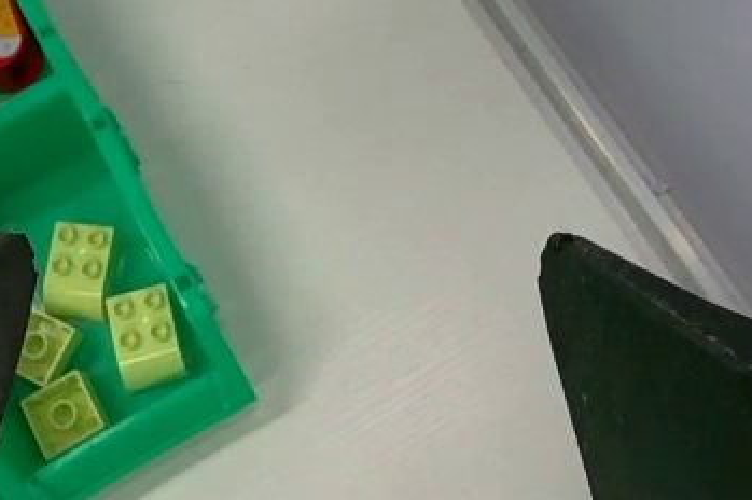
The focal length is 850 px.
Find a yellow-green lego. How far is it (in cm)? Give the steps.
Location: (143, 315)
Edge pixels: (135, 292), (154, 385)
Size in pixels = sqrt((154 - 135)^2 + (385 - 292)^2) = 95 px
Real size: about 4.7 cm
Distance from the camera = focal length * real size / size in pixels = 850 * 4.7 / 95 = 42.1 cm
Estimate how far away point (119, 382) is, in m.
0.432
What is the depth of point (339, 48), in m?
0.503
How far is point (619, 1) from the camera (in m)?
0.457
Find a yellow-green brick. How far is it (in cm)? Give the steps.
Location: (61, 412)
Edge pixels: (30, 430), (93, 398)
Size in pixels = sqrt((93 - 30)^2 + (430 - 398)^2) = 71 px
Real size: about 3.3 cm
Distance from the camera = focal length * real size / size in pixels = 850 * 3.3 / 71 = 39.5 cm
